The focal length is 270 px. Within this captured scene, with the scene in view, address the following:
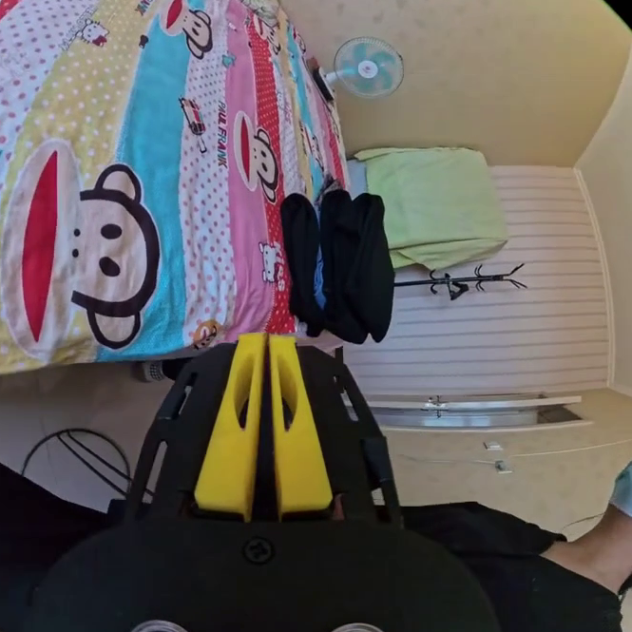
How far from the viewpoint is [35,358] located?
0.161 metres

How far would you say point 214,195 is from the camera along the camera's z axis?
42.1cm

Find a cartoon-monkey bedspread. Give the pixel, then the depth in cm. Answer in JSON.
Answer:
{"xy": [96, 162], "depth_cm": 21.0}

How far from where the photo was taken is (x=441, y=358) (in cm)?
248.0

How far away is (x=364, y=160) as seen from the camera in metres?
2.324

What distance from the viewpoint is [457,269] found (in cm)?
238.9

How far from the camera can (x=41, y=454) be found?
471 mm

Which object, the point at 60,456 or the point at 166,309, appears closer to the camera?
the point at 166,309

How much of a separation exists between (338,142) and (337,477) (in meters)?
1.695

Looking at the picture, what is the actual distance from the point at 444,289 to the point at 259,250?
7.778 feet

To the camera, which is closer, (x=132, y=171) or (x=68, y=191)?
(x=68, y=191)

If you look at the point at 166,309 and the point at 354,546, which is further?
the point at 166,309

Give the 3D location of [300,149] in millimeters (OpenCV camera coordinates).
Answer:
(-33, -574, 838)

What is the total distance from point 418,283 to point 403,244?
0.410 m

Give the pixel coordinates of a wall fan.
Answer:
(368, 67)

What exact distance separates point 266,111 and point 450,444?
1.921 meters

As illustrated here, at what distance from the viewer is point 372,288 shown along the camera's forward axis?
672mm

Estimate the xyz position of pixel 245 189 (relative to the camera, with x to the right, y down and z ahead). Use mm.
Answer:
(-135, -262, 508)

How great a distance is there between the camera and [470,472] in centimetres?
112.0
